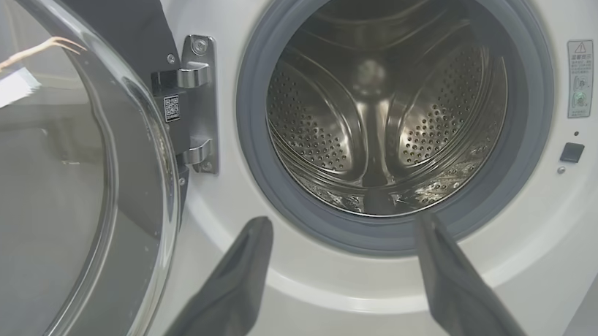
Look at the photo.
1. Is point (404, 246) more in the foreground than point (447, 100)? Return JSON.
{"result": true}
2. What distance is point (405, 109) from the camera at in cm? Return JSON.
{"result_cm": 71.7}
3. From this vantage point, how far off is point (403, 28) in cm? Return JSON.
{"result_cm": 64.9}
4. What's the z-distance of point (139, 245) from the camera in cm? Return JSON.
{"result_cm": 24.5}
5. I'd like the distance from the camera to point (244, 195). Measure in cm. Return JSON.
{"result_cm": 41.8}
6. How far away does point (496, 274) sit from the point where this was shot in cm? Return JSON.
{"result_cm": 41.9}
